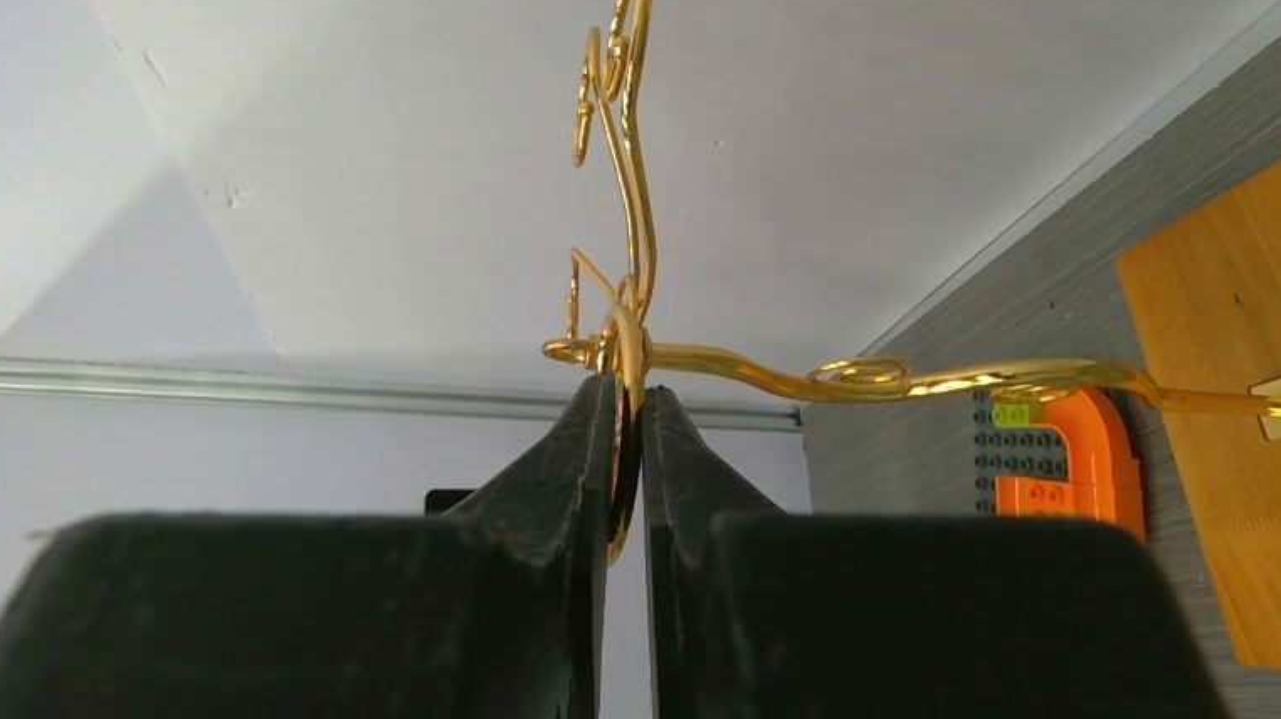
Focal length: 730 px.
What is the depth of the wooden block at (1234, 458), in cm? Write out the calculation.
True size ≈ 21.6 cm
Edges: (1234, 188), (1234, 652)
Size in the image = 652 - 188 = 464 px
Distance from the camera = focal length · true size / size in the image = 730 · 21.6 / 464 = 34.0 cm
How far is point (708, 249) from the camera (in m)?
0.581
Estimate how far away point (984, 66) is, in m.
0.406
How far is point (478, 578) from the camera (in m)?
0.034
